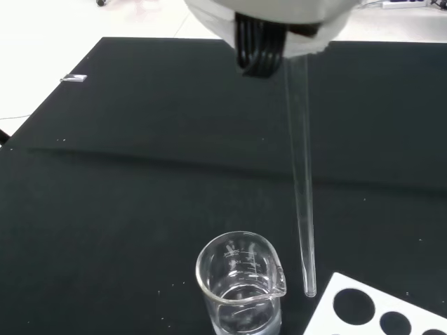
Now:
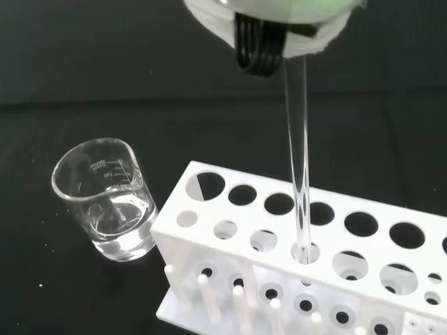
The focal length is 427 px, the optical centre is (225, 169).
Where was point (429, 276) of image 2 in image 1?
out of view
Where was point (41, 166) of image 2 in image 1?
[157, 228]
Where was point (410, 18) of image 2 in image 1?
out of view
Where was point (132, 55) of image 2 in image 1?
[244, 119]
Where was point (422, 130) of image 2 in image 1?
out of view
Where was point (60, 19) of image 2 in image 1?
[174, 71]
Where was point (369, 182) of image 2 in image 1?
out of view
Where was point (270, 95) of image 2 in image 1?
[390, 185]
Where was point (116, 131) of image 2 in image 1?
[230, 201]
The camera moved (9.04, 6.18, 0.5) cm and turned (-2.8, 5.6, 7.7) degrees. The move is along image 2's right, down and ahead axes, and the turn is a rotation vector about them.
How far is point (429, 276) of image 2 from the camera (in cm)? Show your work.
In image 1: out of view, so can't triangulate
Depth by eye ~ 26.5 cm
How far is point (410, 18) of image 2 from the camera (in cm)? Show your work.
In image 1: out of view, so can't triangulate
Depth by eye ~ 60.1 cm
